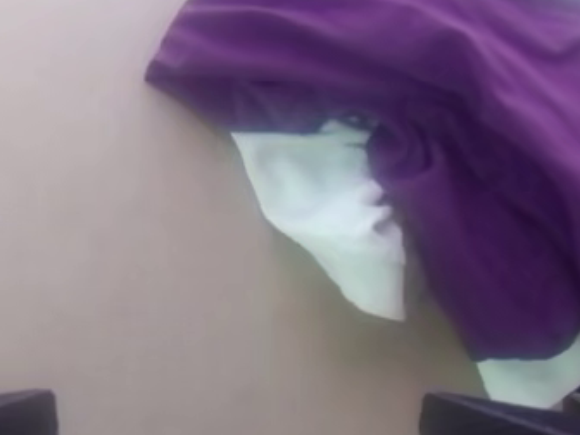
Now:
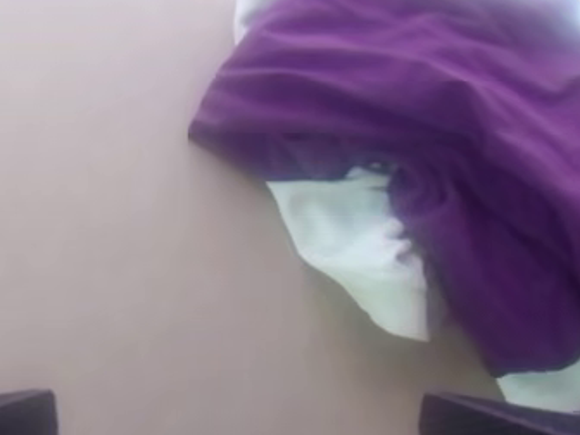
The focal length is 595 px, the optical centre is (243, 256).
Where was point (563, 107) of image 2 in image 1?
[566, 71]
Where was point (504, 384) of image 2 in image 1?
[485, 369]
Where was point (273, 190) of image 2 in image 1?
[237, 141]
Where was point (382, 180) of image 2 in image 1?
[360, 136]
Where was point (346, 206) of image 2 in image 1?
[318, 163]
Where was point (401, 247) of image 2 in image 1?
[379, 215]
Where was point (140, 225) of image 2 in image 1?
[89, 180]
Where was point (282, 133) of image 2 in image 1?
[250, 80]
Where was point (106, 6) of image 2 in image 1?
out of view
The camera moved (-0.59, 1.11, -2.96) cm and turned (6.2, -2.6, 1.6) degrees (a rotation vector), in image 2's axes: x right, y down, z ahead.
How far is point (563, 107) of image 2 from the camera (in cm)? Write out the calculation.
Match in image 1: (566, 71)
Lens distortion: too large to triangulate
Depth ≈ 27.0 cm
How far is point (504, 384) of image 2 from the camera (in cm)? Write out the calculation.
Match in image 1: (485, 369)
Lens distortion: too large to triangulate
Depth ≈ 27.7 cm
